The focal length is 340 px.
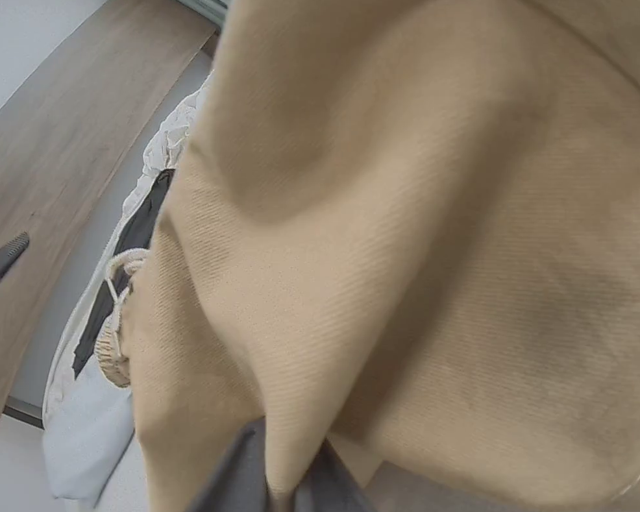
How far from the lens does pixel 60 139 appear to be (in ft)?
2.415

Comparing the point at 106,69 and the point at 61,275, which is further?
the point at 106,69

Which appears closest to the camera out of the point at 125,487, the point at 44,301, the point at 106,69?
the point at 125,487

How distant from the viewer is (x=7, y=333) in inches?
23.36

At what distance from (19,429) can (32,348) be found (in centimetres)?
21.4

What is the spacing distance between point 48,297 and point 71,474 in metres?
0.640

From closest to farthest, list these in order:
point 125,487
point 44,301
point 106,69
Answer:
point 125,487, point 44,301, point 106,69

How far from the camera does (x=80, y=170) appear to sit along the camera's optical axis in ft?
2.521

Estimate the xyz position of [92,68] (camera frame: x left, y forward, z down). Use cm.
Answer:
(69.5, 81.2, -58.9)

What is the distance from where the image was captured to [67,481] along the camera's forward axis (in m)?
0.224

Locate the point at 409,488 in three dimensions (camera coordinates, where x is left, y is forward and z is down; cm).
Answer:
(-3.2, 9.9, 7.8)

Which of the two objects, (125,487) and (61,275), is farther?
(61,275)

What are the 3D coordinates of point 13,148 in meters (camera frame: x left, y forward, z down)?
(0.810, 0.648, -0.289)

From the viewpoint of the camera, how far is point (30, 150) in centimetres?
67.8

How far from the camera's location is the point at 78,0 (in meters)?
0.845

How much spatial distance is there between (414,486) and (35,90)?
3.836 feet

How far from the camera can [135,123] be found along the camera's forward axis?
0.892 m

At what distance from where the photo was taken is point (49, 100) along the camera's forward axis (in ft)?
2.366

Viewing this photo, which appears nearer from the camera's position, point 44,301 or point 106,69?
point 44,301

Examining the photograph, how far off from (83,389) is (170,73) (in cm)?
106.4

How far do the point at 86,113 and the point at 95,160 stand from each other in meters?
0.157

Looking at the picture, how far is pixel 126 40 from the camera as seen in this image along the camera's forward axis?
89.4 cm

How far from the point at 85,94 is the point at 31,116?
0.178 meters
